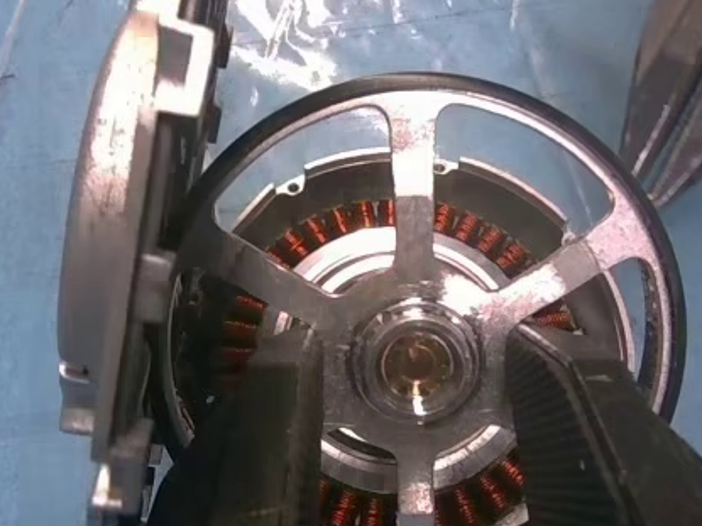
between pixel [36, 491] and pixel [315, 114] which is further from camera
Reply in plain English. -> Pixel [36, 491] is deeper.
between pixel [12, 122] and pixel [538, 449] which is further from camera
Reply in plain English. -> Pixel [12, 122] is deeper.
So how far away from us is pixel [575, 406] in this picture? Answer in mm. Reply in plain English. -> Close to 74 mm.
